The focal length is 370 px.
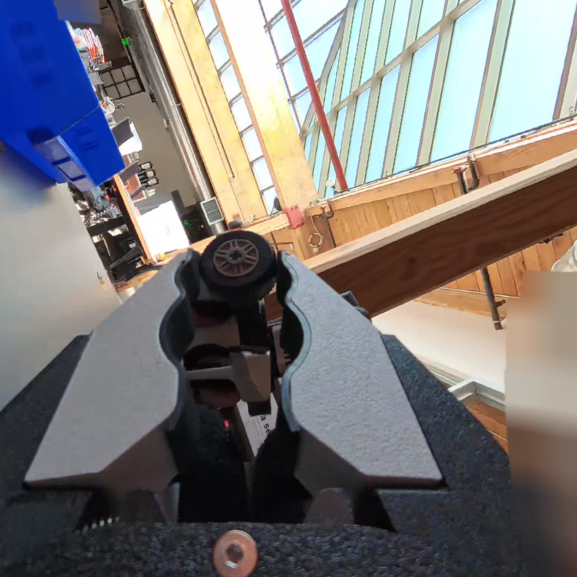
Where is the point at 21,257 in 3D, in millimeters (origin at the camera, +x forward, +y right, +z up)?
(270, -212, 24)

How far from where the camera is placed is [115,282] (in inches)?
134.56

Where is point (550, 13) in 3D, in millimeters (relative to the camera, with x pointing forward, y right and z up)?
(3815, 2340, 2492)

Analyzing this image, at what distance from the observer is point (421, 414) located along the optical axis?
7.8cm

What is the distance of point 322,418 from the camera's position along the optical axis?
0.243ft

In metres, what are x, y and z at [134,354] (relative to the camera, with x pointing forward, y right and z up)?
(0.084, -0.037, -0.016)

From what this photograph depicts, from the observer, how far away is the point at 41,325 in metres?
0.256

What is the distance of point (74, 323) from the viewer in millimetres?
335

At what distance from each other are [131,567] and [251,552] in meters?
0.016

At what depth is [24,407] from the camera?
0.223 ft

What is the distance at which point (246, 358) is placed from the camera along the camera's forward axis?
0.154 meters

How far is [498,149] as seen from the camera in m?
2.763

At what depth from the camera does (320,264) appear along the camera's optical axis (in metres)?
0.902
